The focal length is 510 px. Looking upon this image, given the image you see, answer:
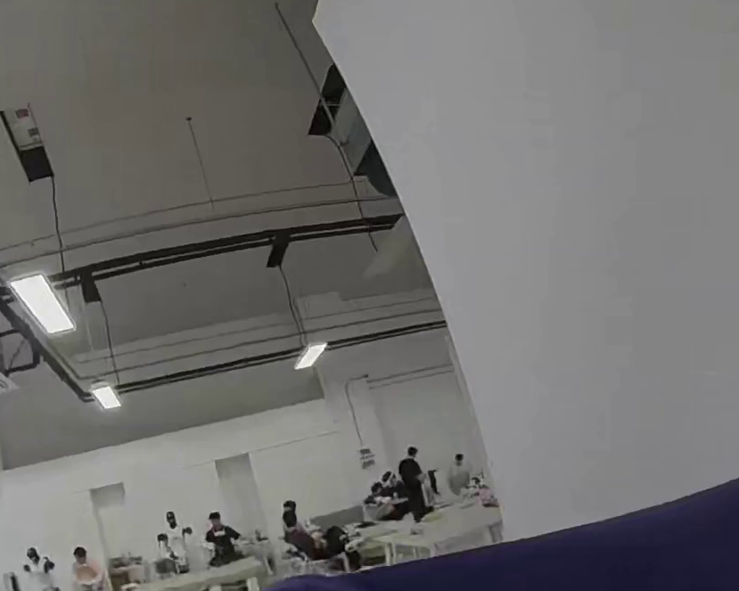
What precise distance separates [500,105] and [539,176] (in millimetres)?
195

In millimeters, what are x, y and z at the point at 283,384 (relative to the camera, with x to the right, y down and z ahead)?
(-1466, 1513, 8480)

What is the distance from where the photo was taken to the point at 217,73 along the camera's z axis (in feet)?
15.516

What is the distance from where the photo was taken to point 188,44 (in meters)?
4.248

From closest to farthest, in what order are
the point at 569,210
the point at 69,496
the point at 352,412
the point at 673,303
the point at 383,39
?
the point at 673,303 < the point at 569,210 < the point at 383,39 < the point at 69,496 < the point at 352,412

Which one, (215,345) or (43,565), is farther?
(215,345)

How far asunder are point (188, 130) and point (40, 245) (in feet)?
8.072

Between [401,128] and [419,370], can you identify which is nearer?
[401,128]

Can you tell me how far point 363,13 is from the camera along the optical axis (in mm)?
1558

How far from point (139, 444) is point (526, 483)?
7.513 m

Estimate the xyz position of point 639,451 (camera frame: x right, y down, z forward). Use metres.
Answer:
(0.537, 0.258, 0.883)

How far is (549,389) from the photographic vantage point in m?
1.120

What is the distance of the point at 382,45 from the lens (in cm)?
150.7

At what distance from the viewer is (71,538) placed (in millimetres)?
6263

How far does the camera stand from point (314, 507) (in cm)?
752.2

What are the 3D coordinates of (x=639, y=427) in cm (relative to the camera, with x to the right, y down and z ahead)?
(52.9, 21.2, 88.4)

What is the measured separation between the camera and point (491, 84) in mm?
1140

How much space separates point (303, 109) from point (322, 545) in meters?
5.568

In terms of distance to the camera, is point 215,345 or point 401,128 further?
point 215,345

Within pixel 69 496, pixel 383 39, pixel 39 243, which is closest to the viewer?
pixel 383 39

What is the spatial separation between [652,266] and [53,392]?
851.0 cm

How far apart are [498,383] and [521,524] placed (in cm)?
37.4

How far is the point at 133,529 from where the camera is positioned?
21.716 ft
